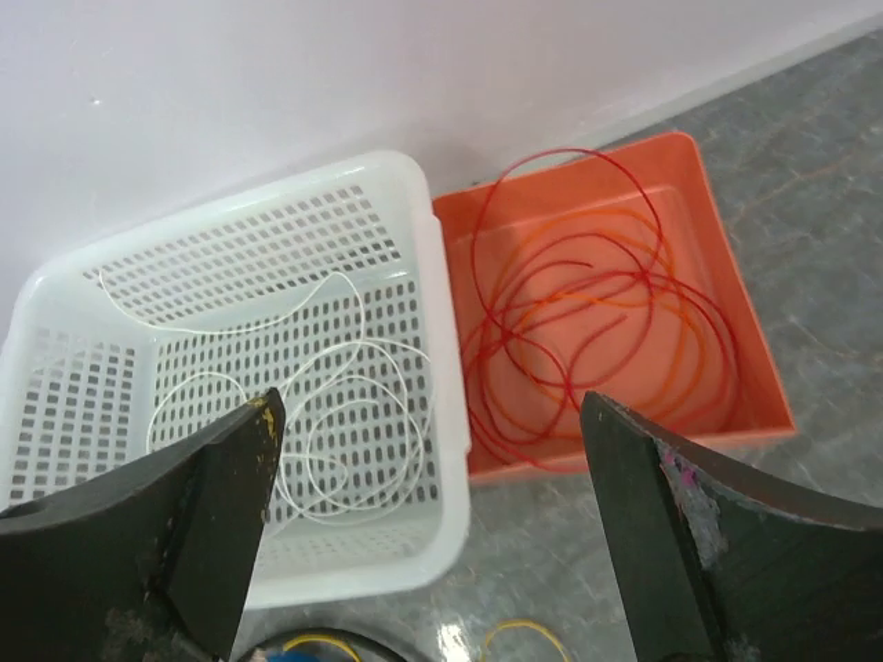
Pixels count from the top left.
In image coordinates, is the end effector's position right of the basket at [93, 357]? Yes or no? yes
which way to slide the orange tray at [664, 162] so it lines up with the gripper, left or right in the photo? left
In the camera image, is the basket at [93, 357] up or down from the orange tray at [664, 162]? down
